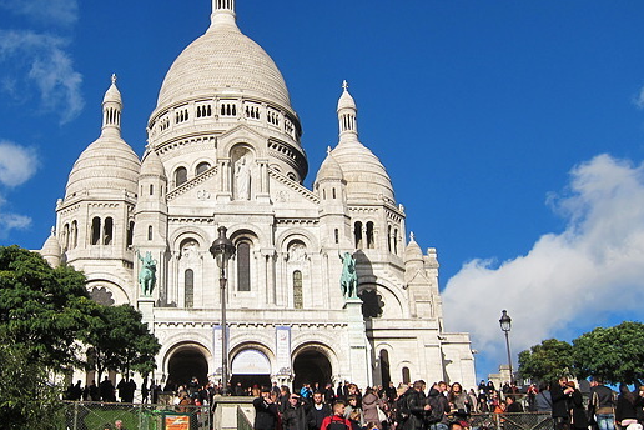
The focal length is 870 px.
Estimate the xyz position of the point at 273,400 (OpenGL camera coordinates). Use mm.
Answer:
(-1150, -4425, -20720)

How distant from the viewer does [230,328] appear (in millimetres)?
45407

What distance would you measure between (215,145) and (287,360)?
2135 centimetres

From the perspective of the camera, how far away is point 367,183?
217 feet

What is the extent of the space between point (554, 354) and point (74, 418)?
165 feet

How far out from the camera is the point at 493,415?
68.4ft

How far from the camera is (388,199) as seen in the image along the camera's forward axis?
66083 mm

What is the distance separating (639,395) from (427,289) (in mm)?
42641

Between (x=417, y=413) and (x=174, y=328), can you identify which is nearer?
(x=417, y=413)

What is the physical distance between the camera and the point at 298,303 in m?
50.2

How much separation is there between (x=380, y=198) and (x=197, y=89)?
648 inches

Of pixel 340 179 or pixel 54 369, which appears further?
pixel 340 179

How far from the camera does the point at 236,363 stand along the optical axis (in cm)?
4517

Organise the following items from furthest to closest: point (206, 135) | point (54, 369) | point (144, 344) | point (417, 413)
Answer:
point (206, 135) → point (144, 344) → point (54, 369) → point (417, 413)

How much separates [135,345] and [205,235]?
36.5 ft

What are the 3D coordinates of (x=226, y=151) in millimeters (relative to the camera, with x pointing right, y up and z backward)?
(-5961, 3934, -54048)

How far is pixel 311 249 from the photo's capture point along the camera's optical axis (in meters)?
51.5

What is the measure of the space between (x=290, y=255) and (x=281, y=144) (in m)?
15.5

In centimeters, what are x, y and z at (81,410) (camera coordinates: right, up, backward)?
(-695, -566, -2472)

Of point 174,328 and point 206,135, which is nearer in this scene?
point 174,328

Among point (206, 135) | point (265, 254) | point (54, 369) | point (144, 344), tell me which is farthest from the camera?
point (206, 135)

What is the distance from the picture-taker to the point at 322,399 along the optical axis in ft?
59.4

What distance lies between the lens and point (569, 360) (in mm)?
62164
